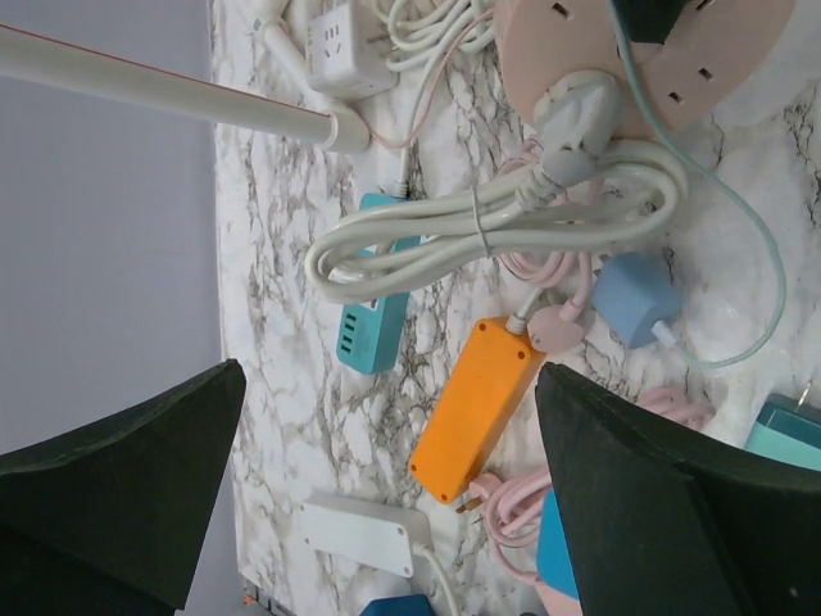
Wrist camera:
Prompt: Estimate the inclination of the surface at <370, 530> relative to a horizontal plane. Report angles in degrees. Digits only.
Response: 0

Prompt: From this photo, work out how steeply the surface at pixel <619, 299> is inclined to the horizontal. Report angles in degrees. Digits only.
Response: 11

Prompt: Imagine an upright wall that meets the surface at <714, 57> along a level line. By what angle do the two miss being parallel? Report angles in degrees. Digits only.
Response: 30

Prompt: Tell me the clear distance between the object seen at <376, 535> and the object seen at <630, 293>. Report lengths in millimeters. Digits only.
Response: 255

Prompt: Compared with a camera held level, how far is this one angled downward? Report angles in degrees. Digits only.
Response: 50

